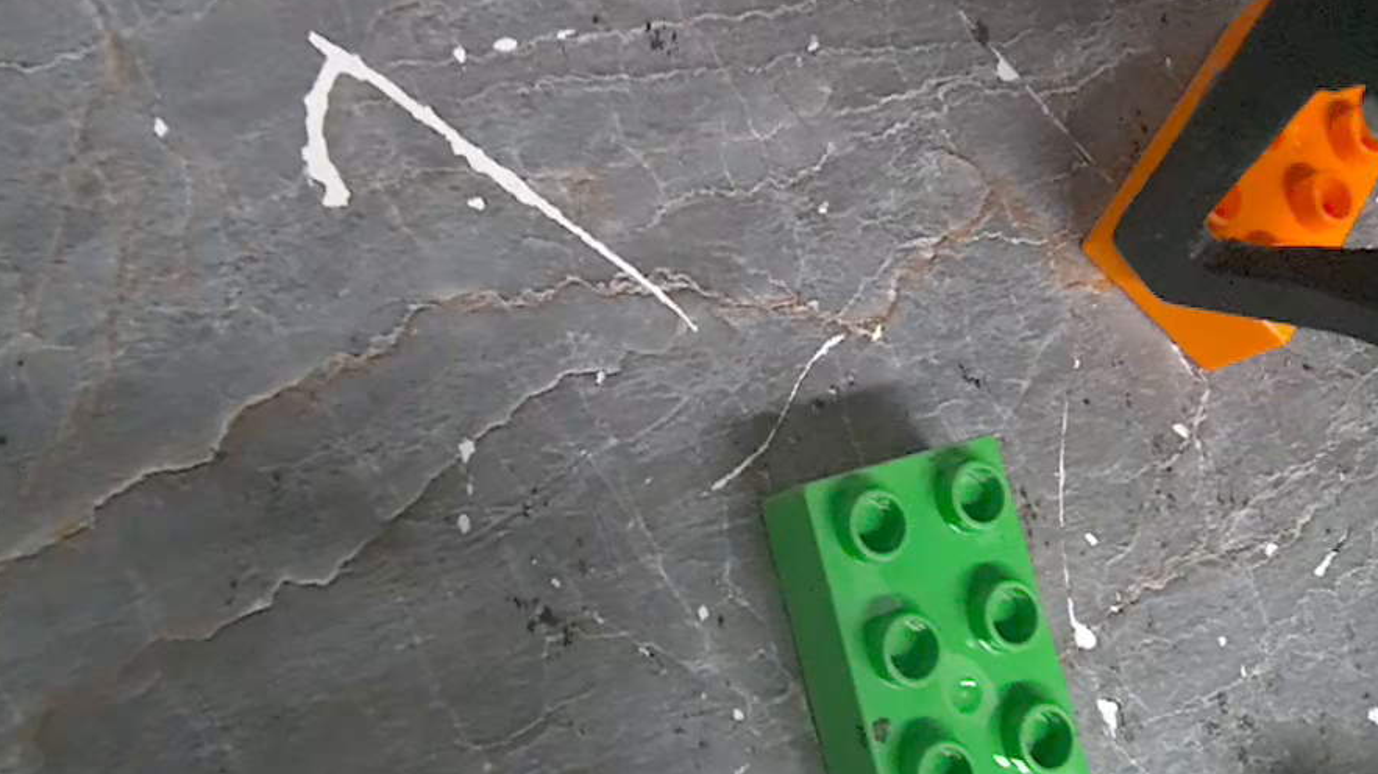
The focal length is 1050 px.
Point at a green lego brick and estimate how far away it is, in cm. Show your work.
Position in the image: (898, 548)
Opposite edges: (822, 748), (1065, 684)
Size in the image = √((1065 - 822)² + (748 - 684)²) = 251 px
Actual size ≈ 3.5 cm
Depth = focal length × actual size / size in the image = 1050 × 3.5 / 251 = 14.6 cm
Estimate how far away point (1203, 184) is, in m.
0.15
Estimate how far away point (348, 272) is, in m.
0.15
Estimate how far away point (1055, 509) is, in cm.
17.6
